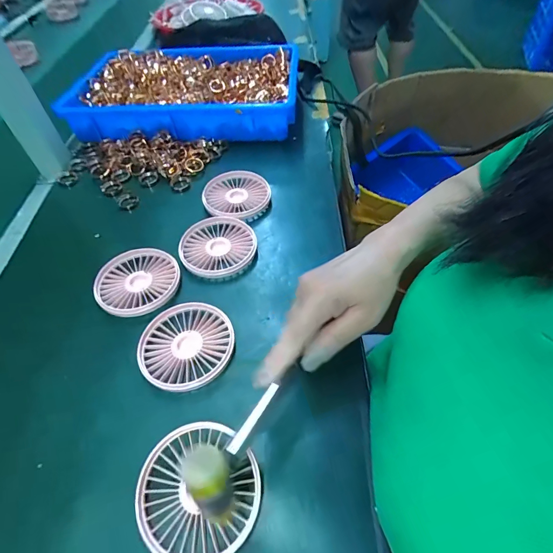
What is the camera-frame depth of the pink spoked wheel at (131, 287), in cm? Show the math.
Edge pixels: (94, 282), (180, 282)
Actual size across the line of sight ~ 9.4 cm
Size in the image = 180 - 94 = 86 px
Focal length ~ 350 px
Distance = focal length * actual size / size in the image = 350 * 9.4 / 86 = 38.3 cm
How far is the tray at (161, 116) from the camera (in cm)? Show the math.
Edge pixels: (54, 103), (297, 101)
Actual size across the line of sight ~ 41.7 cm
Size in the image = sqrt((297 - 54)**2 + (103 - 101)**2) = 243 px
Distance = focal length * actual size / size in the image = 350 * 41.7 / 243 = 60.1 cm
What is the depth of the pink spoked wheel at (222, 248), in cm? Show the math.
Edge pixels: (178, 247), (257, 247)
Actual size across the line of sight ~ 9.3 cm
Size in the image = 257 - 178 = 79 px
Distance = focal length * actual size / size in the image = 350 * 9.3 / 79 = 41.2 cm
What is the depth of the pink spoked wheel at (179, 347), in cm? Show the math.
Edge pixels: (137, 347), (234, 347)
Actual size across the line of sight ~ 9.2 cm
Size in the image = 234 - 137 = 97 px
Distance = focal length * actual size / size in the image = 350 * 9.2 / 97 = 33.2 cm
